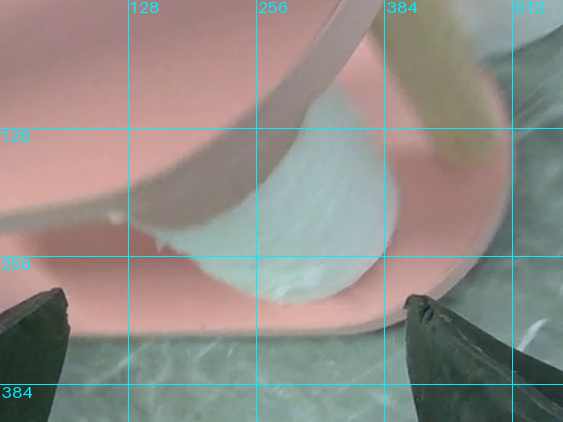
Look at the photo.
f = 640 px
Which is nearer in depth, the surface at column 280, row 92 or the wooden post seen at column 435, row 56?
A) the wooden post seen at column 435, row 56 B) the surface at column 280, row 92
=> B
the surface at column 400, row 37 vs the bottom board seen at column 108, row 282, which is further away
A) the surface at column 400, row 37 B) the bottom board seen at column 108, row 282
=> B
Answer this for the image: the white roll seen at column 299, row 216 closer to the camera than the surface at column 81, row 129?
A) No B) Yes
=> A
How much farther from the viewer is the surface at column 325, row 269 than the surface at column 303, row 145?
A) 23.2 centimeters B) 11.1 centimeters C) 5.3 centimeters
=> C
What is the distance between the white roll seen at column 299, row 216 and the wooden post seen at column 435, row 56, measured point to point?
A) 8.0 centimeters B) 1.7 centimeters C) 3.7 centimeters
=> A
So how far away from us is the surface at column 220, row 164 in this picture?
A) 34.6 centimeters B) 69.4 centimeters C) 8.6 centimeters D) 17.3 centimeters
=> D
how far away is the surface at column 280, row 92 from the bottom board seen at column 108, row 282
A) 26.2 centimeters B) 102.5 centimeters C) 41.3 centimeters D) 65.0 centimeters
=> A
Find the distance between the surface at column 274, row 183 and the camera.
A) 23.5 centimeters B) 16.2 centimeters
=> A
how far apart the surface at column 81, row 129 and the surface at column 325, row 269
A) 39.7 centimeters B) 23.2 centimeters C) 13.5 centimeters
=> C
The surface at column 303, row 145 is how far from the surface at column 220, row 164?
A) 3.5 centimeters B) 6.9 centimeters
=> B
